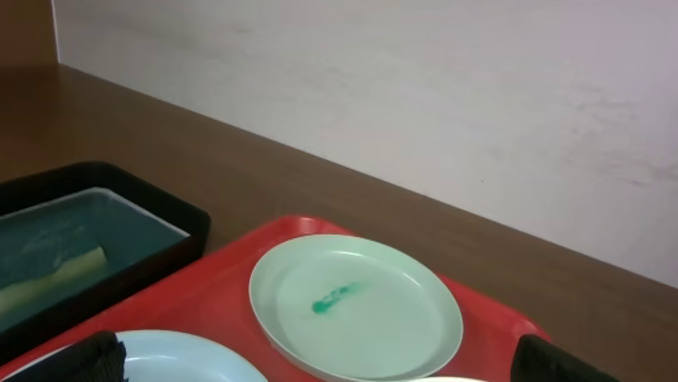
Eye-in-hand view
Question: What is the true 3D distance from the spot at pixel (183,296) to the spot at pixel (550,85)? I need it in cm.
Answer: Roughly 49.5 cm in a straight line.

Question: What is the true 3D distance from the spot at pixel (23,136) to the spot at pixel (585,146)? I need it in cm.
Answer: Roughly 76.5 cm in a straight line.

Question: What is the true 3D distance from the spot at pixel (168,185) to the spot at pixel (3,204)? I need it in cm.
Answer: Roughly 17.7 cm in a straight line.

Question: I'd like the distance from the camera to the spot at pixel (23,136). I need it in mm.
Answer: About 560 mm from the camera.

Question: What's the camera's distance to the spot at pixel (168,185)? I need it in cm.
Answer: That's 51.6 cm.

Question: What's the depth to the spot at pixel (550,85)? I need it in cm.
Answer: 53.2 cm.

